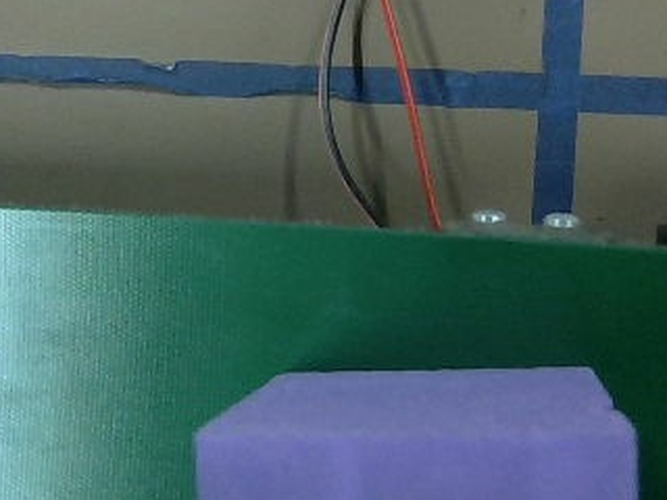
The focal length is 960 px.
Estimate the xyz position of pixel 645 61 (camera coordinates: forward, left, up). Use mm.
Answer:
(253, -81, 49)

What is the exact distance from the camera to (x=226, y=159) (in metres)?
0.267

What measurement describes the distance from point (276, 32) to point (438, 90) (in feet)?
0.157

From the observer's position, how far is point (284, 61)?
0.869 ft

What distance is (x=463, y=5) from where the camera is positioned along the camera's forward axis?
25.9 cm

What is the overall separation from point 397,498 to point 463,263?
0.189 feet

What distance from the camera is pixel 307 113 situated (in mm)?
264

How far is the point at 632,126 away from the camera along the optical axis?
25.3 centimetres

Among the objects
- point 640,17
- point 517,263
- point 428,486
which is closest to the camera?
point 428,486

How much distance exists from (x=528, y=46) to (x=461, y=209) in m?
0.047

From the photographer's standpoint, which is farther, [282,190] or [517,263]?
[282,190]

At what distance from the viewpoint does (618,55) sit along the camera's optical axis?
0.833ft

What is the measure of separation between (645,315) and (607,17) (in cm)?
10.9

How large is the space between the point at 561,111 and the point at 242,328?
118mm

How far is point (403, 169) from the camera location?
0.262m

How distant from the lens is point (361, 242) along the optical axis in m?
0.180

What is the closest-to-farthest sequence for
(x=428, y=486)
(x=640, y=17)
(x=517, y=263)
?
(x=428, y=486) < (x=517, y=263) < (x=640, y=17)

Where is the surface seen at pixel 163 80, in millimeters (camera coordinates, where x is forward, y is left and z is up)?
(269, 48, 48)

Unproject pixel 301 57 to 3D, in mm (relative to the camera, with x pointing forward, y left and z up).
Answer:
(264, 9, 53)

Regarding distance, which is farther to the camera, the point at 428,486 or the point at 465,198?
the point at 465,198

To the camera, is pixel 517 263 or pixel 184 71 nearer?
pixel 517 263

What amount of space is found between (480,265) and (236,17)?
4.88 inches

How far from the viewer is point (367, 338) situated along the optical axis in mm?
181
